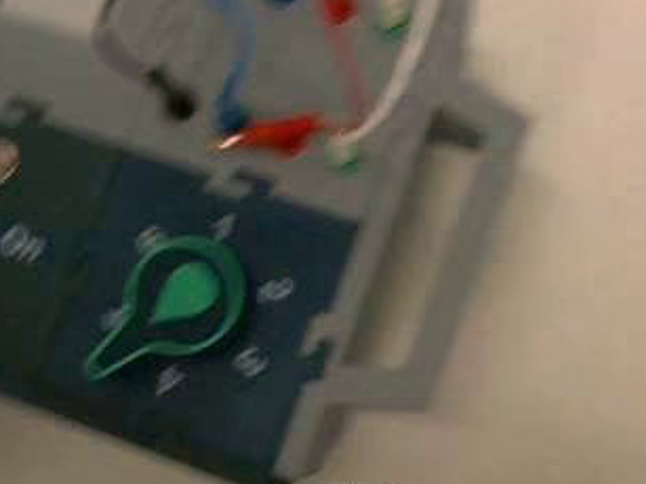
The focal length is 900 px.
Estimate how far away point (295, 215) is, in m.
0.34
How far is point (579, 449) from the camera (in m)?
0.40
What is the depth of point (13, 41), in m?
0.36
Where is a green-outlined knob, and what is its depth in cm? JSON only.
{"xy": [186, 280], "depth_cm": 32.4}
